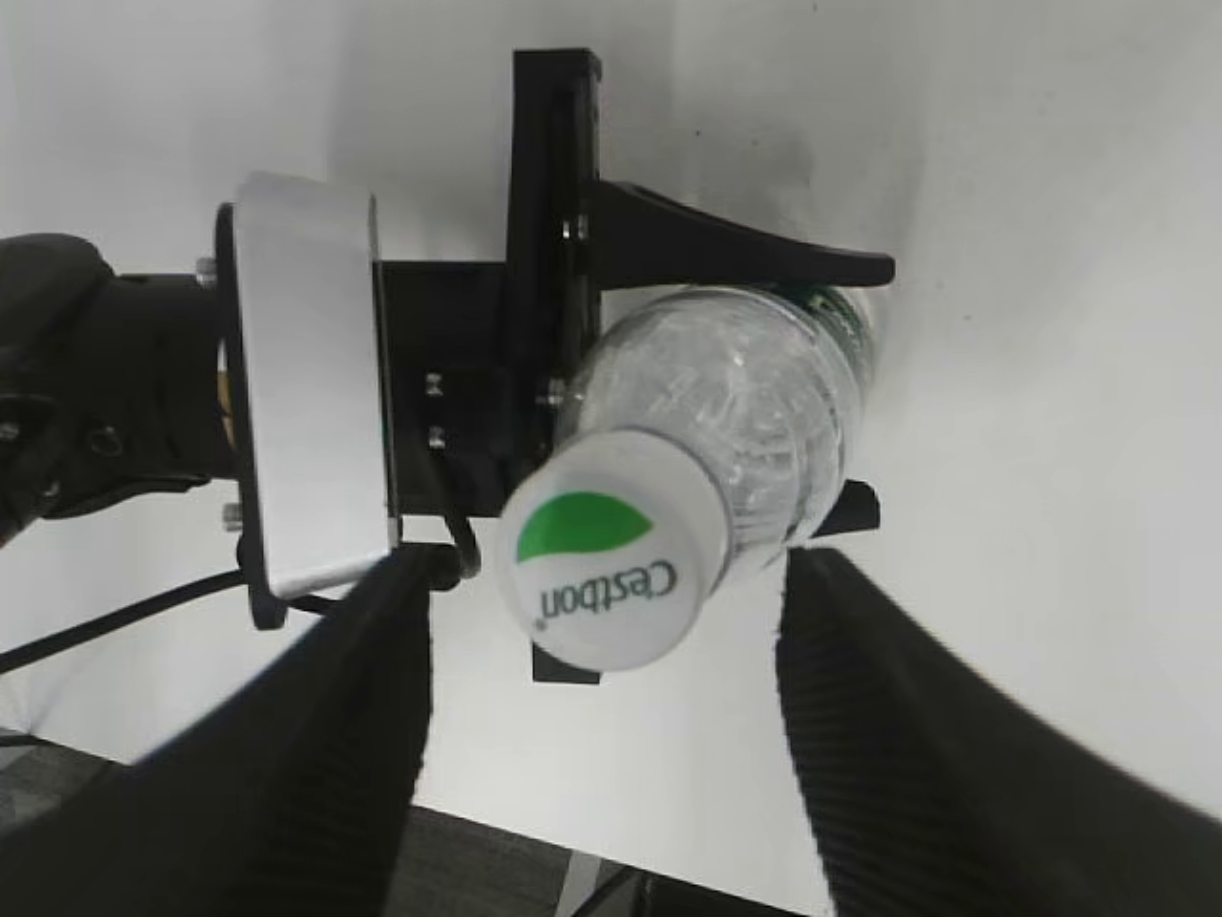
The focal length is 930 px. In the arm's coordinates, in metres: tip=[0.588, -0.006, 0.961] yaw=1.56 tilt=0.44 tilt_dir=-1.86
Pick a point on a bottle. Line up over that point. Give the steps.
Bottle: at (736, 402)
Going straight down, the gripper lands at: (613, 612)
Gap right in the image ~ 0.001 m
Gap up in the image ~ 0.016 m
Image right, in the arm's axes = (cos(yaw), sin(yaw)) = (cos(1.56), sin(1.56)) = (0.011, 1.000)
Image up, in the arm's axes = (-sin(yaw), cos(yaw)) = (-1.000, 0.011)
Move = gap right * image right + gap up * image up = 0.001 * (0.011, 1.000) + 0.016 * (-1.000, 0.011) = (-0.016, 0.001) m
Target = tip + move = (0.588, -0.006) + (-0.016, 0.001) = (0.572, -0.005) m
Distance to move = sqrt((-0.016)**2 + 0.001**2) = 0.016 m
Lined up before the move (within 0.02 m)? 0.016 < 0.02, so yes
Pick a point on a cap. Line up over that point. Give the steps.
Cap: at (615, 547)
Going straight down, the gripper lands at: (613, 612)
Gap right in the image ~ 0.000 m
Gap up in the image ~ 0.009 m
Image right, in the arm's axes = (cos(yaw), sin(yaw)) = (cos(1.56), sin(1.56)) = (0.011, 1.000)
Image up, in the arm's axes = (-sin(yaw), cos(yaw)) = (-1.000, 0.011)
Move = gap right * image right + gap up * image up = 0.000 * (0.011, 1.000) + 0.009 * (-1.000, 0.011) = (-0.009, 0.000) m
Target = tip + move = (0.588, -0.006) + (-0.009, 0.000) = (0.579, -0.006) m
Distance to move = sqrt((-0.009)**2 + 0.000**2) = 0.009 m
Lined up before the move (within 0.02 m)? 0.009 < 0.02, so yes
